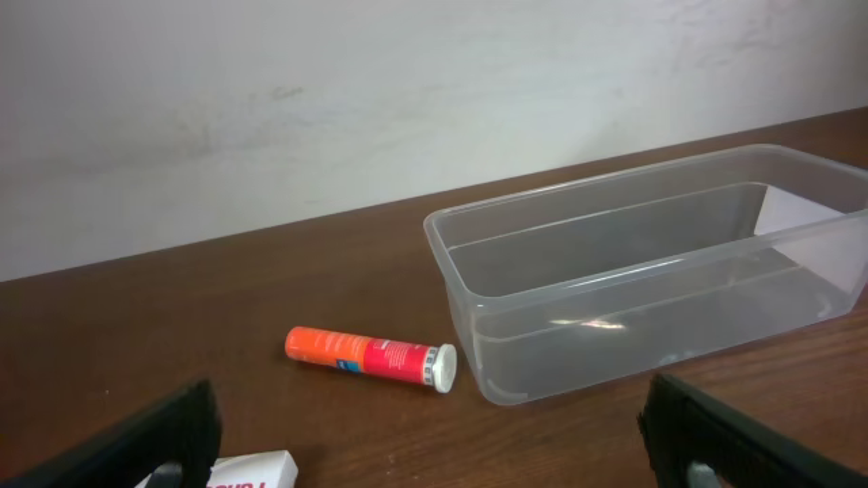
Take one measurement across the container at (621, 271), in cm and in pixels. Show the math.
Physical span ~ 16.2 cm
Opposite edges: (639, 168), (681, 360)
Span in pixels = sqrt((681 - 639)**2 + (360 - 168)**2) = 197 px
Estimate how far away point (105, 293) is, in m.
0.52
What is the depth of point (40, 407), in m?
0.36
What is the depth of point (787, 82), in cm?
68.7
